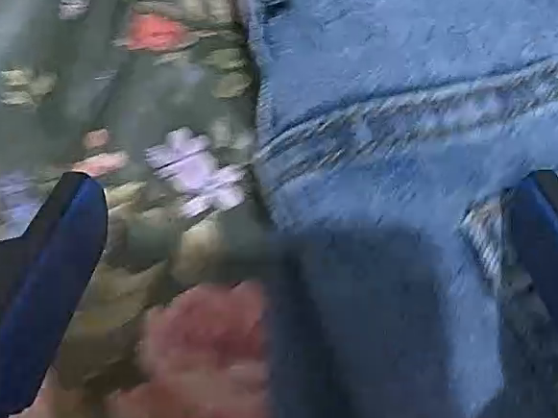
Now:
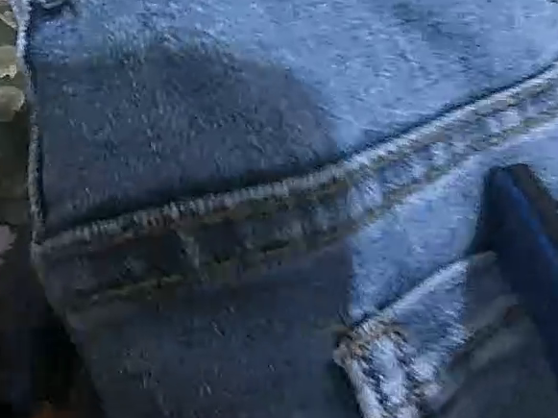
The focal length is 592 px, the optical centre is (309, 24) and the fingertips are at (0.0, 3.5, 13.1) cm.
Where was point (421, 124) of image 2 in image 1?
[544, 59]
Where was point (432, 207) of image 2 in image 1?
[557, 117]
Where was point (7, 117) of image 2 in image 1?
[231, 94]
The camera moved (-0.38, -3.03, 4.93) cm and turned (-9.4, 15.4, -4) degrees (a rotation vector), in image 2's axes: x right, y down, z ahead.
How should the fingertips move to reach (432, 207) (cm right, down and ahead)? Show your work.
In image 1: (557, 117)
Lens distortion: large, but it mostly cancels out here
With the camera's turn undone = (557, 117) rotated by (9.4, -15.4, 4) degrees = (380, 26)
Disparity in y = 26 − 207 = -181 px
Pixels from centre = 26 − 24 = 2 px
Depth = (focal length × move down − pixels from centre × move ahead) / disparity = (592 × (-3.03) − 2 × 4.93) / (-181) = (-1793.76 − 9.86) / (-181) = -1803.62 / (-181) = 10.0 cm
Right of the camera ≈ 2.2 cm
Down from the camera ≈ 3.2 cm
From the fingertips = (right, down, depth) − fingertips = (2.2, 3.2, 10.0) − (0.0, 3.5, 13.1) = (2.2, -0.3, -3.1) cm
Between the fingers? maybe
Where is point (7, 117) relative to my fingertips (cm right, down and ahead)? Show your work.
In image 1: (231, 94)
Lens distortion: large, but it mostly cancels out here
With the camera's turn undone = (231, 94) rotated by (9.4, -15.4, 4) degrees = (58, -14)
Disparity in y = -14 − 117 = -131 px
Pixels from centre = -14 − 24 = -38 px
Depth = (focal length × move down − pixels from centre × move ahead) / disparity = (592 × (-3.03) − (-38) × 4.93) / (-131) = (-1793.76 − (-187.34)) / (-131) = -1606.42 / (-131) = 12.3 cm
Right of the camera ≈ -7.0 cm
Down from the camera ≈ 2.1 cm
From the fingertips = (right, down, depth) − fingertips = (-7.0, 2.1, 12.3) − (0.0, 3.5, 13.1) = (-7.0, -1.4, -0.8) cm
Between the fingers? no
